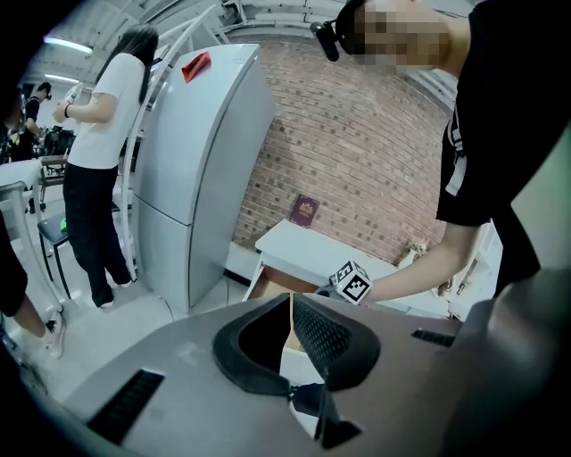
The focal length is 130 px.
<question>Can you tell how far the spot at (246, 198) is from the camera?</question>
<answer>The z-distance from the camera to the spot at (246, 198) is 104.9 centimetres.</answer>
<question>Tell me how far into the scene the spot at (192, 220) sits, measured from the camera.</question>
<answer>The spot at (192, 220) sits 52.6 centimetres from the camera.</answer>
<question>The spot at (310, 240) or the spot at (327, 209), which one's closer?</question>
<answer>Of the two, the spot at (327, 209) and the spot at (310, 240), the one nearest the camera is the spot at (310, 240).</answer>
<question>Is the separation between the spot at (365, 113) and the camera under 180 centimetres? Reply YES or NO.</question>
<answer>YES</answer>
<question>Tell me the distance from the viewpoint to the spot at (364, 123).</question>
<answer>The photo places the spot at (364, 123) at a depth of 79.0 centimetres.</answer>
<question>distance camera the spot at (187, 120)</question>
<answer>Measured from the camera, the spot at (187, 120) is 38.2 centimetres away.</answer>
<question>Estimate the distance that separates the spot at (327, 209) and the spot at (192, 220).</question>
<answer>As the crow flies, the spot at (327, 209) to the spot at (192, 220) is 86.5 centimetres.</answer>
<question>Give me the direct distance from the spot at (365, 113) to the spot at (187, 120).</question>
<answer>The vector from the spot at (365, 113) to the spot at (187, 120) has a length of 115.6 centimetres.</answer>
